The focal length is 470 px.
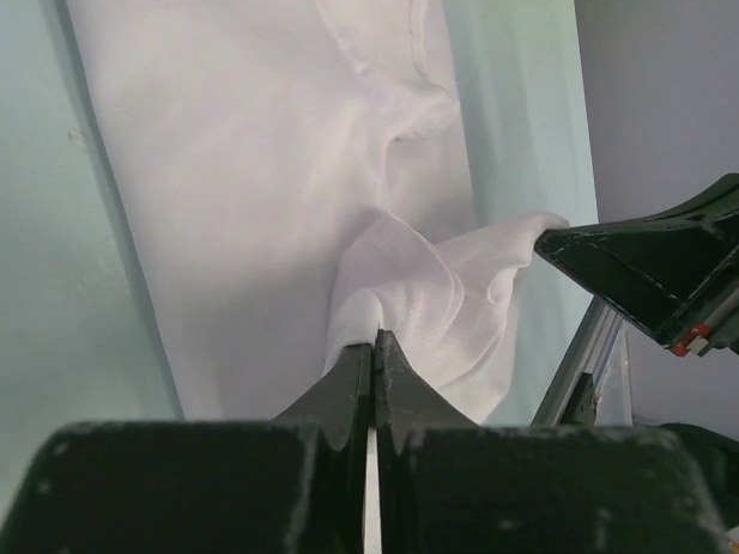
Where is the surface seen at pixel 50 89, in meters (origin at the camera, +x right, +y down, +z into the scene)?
(-0.089, -0.053, 0.132)

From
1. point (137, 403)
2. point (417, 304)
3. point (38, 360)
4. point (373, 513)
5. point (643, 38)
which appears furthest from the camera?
point (643, 38)

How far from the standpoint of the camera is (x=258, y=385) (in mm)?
183

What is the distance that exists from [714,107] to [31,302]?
25.63 inches

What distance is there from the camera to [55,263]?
5.28 inches

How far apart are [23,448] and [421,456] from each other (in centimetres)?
14.2

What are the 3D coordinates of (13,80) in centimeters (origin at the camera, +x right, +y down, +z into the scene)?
(-9.5, -5.2, 12.6)

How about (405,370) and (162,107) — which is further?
(162,107)

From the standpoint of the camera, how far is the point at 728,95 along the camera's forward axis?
0.51m

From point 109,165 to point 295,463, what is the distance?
141mm

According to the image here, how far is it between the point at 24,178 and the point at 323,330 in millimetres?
119

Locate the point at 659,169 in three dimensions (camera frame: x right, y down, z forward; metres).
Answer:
(0.364, -0.135, 0.578)

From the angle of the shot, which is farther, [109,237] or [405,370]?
[109,237]

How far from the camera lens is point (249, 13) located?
0.18 meters

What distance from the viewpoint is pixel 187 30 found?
0.16m

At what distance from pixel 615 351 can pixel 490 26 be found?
1.600 feet

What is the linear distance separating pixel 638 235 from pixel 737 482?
282 millimetres

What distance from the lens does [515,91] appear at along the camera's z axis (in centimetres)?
37.4

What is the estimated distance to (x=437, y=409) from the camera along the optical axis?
0.08m

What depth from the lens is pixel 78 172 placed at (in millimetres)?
138

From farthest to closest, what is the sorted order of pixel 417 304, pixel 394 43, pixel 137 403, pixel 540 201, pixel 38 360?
pixel 540 201 > pixel 394 43 > pixel 417 304 > pixel 137 403 > pixel 38 360

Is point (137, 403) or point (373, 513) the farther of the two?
point (137, 403)

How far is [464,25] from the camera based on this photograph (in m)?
0.31
